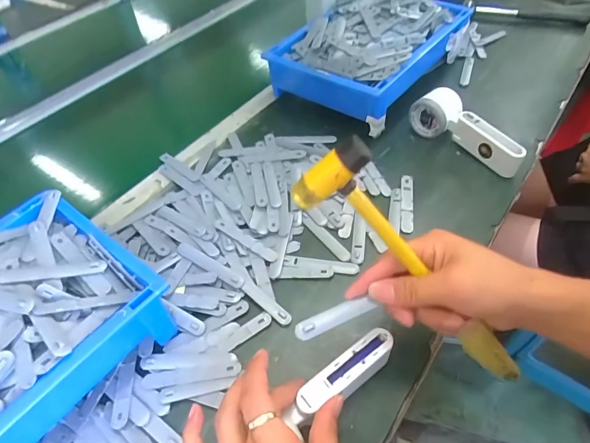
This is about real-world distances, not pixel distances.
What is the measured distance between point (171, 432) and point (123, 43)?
1.032m

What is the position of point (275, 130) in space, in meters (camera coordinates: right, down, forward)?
(-0.031, -0.146, 0.629)

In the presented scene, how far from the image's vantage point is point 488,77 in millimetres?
690

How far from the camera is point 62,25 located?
3.200 ft

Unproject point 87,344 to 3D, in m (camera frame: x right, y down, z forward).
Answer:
(-0.172, 0.102, 0.325)

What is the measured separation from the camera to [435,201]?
1.652 ft

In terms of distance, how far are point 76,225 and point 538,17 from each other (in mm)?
947

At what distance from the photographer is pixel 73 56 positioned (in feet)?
3.327

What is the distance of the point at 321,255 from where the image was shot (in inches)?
18.49

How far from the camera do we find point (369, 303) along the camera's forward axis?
32.0 centimetres

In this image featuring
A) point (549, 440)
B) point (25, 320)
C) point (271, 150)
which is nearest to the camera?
point (25, 320)

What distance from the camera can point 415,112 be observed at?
57.2cm

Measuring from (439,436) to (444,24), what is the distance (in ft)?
1.926

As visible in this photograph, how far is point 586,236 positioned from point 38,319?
747 millimetres

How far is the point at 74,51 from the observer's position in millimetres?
1010

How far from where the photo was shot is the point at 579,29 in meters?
0.780

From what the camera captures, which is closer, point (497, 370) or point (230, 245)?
point (497, 370)

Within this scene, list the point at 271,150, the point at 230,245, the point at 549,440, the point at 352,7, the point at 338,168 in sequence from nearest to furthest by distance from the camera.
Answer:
the point at 338,168 < the point at 230,245 < the point at 271,150 < the point at 352,7 < the point at 549,440

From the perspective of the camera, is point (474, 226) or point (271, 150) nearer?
point (474, 226)

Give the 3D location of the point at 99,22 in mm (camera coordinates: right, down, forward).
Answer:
(-503, -511, 1010)

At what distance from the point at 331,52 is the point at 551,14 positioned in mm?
573

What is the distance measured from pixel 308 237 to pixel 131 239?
0.220 metres

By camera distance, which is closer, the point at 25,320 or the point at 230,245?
the point at 25,320
